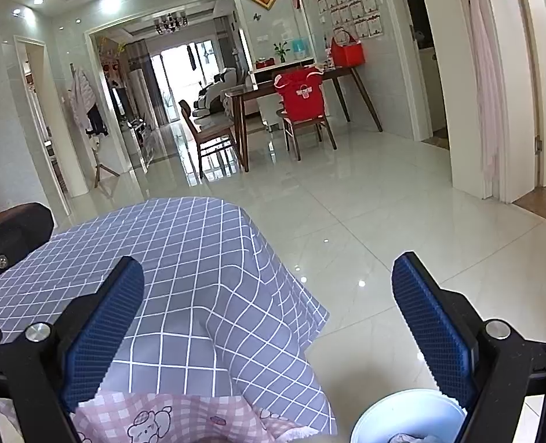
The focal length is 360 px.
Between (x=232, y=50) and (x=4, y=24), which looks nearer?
(x=4, y=24)

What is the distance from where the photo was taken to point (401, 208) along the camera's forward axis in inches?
75.07

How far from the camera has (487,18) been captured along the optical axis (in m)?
1.193

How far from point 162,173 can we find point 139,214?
3.431 m

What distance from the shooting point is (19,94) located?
8.773ft

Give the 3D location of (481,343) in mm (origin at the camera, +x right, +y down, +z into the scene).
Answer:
(52, 33, 75)

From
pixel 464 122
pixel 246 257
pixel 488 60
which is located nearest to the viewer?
pixel 246 257

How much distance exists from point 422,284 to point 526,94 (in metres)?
1.847

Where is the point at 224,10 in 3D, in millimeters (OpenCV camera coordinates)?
(-735, -3091, 4580)

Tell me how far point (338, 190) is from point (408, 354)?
1.461 m

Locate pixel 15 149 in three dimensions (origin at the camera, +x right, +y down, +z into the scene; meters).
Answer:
(-2.445, -0.580, 2.699)

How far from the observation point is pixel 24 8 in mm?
2756

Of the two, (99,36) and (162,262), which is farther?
(99,36)

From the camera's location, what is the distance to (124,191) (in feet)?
12.056

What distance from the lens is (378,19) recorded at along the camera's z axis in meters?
2.602

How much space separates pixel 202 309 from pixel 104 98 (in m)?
4.545

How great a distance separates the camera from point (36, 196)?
2914 millimetres

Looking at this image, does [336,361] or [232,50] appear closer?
[336,361]

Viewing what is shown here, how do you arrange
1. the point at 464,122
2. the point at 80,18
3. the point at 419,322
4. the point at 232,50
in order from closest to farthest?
the point at 419,322 → the point at 464,122 → the point at 80,18 → the point at 232,50

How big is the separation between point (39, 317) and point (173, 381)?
0.836 ft

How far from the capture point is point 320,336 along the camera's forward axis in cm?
123.2

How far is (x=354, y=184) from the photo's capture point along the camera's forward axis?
2.375m

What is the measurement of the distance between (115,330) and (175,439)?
435 millimetres
